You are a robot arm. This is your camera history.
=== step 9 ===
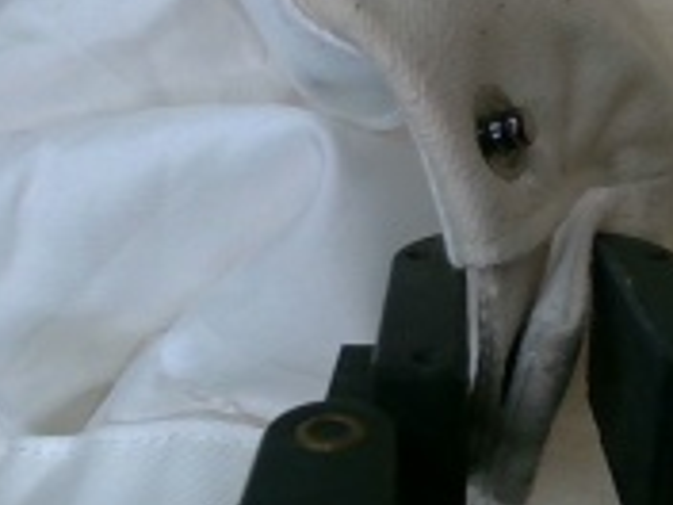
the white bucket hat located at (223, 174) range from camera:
6 in.
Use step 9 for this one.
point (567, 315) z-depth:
4 in.
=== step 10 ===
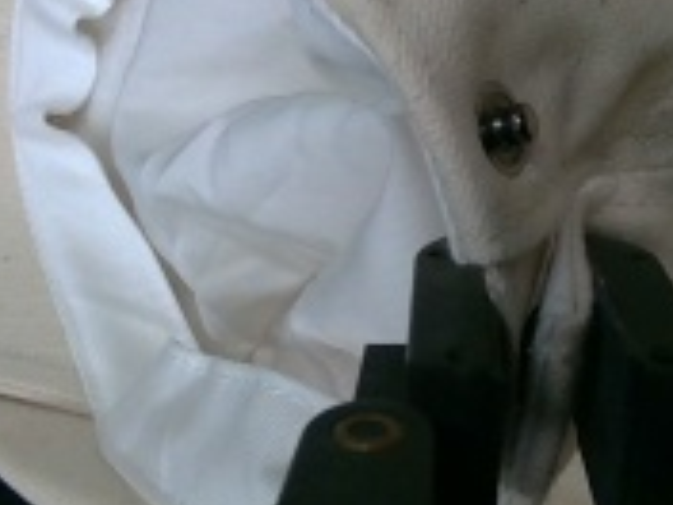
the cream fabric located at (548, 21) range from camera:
3 in.
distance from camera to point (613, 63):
4 in.
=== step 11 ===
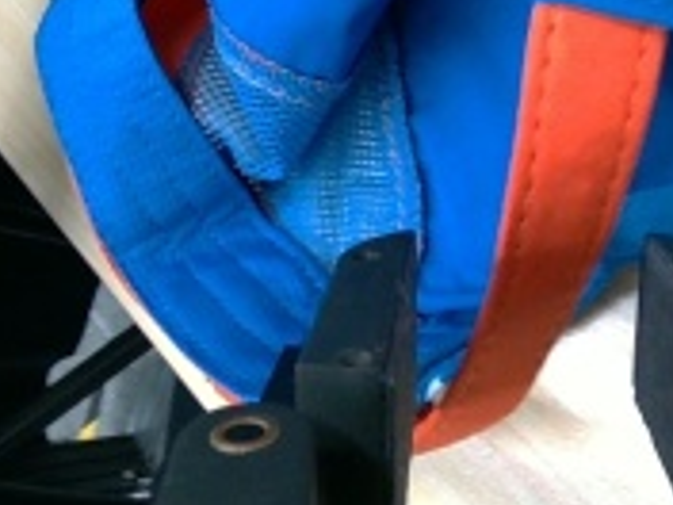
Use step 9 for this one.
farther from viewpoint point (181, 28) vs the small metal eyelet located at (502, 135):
Point (181, 28).
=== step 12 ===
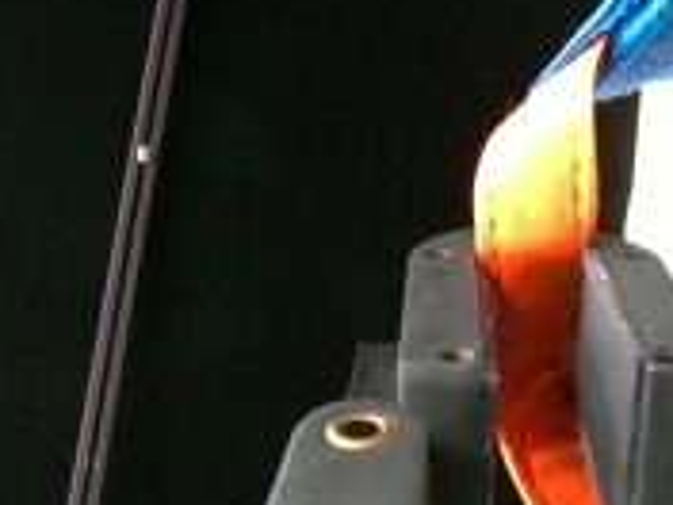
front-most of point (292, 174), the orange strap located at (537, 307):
The orange strap located at (537, 307).
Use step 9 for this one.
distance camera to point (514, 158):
4 in.
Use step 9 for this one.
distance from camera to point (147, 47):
7 in.
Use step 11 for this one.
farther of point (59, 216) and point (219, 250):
Point (59, 216).
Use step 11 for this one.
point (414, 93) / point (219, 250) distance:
2 in.
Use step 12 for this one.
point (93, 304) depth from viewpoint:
51 in.
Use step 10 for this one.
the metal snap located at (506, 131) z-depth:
4 in.
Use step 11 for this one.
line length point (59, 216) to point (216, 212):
6 in.
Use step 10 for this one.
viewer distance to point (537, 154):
4 in.
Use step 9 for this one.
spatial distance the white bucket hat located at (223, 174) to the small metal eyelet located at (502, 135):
3 in.
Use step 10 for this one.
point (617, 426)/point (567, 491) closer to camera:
Point (617, 426).
